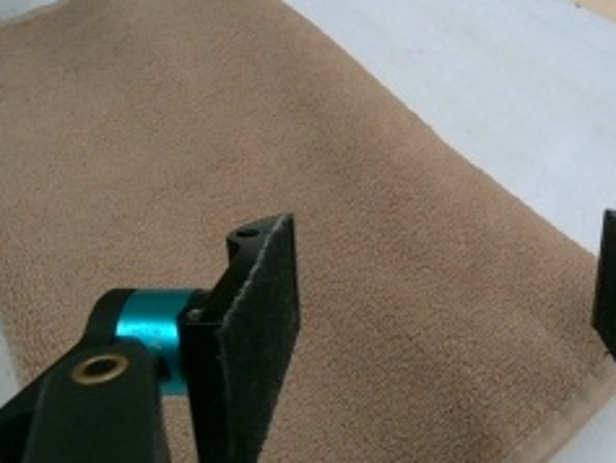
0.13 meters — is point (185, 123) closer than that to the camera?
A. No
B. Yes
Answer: A. No
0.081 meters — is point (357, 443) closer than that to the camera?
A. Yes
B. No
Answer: B. No
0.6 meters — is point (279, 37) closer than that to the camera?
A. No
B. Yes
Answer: B. Yes
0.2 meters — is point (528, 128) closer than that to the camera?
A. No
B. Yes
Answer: A. No
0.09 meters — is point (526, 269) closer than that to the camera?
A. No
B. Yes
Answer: A. No
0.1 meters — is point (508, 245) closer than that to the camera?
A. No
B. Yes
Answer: A. No
